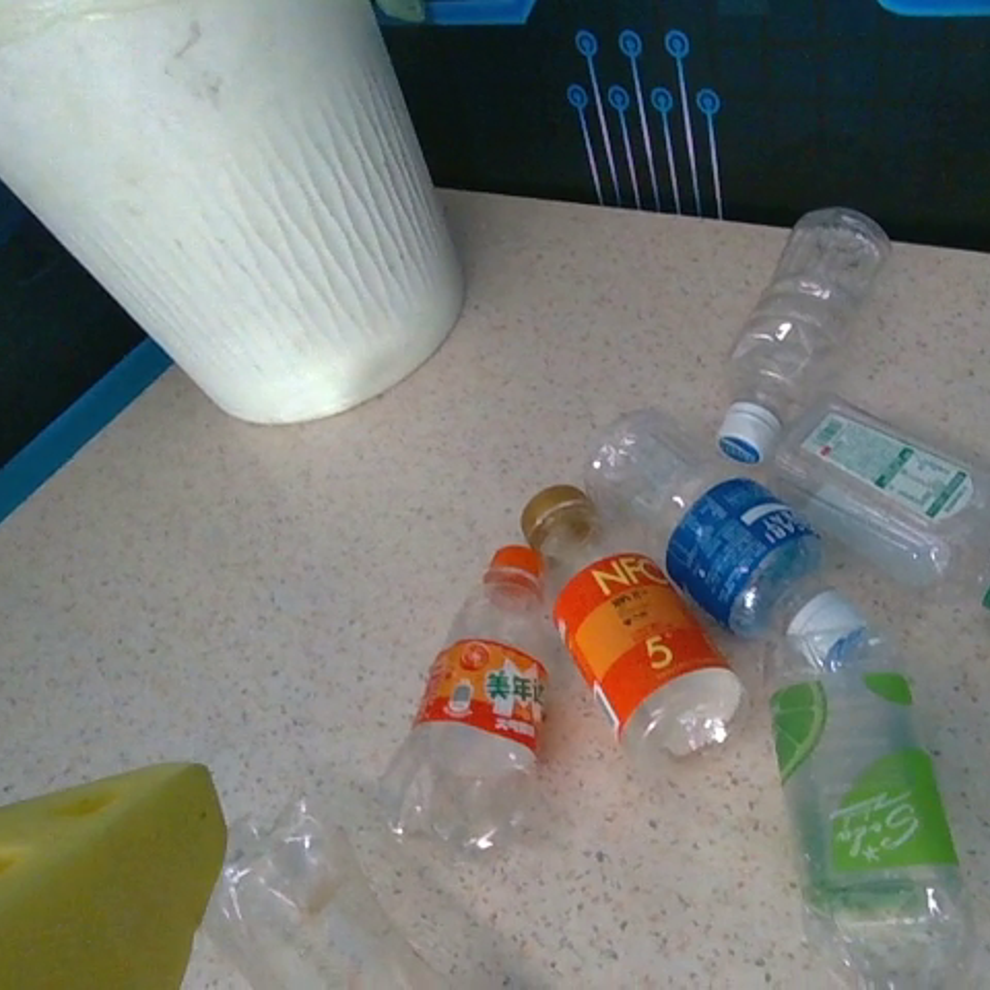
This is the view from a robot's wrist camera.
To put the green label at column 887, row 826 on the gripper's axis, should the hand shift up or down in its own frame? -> down
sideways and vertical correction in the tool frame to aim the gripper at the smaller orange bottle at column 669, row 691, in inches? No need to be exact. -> 1 right and 5 down
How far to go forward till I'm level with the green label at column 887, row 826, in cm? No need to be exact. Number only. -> 13
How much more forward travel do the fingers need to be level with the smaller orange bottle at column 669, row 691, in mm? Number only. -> 189
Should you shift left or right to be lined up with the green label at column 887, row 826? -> right
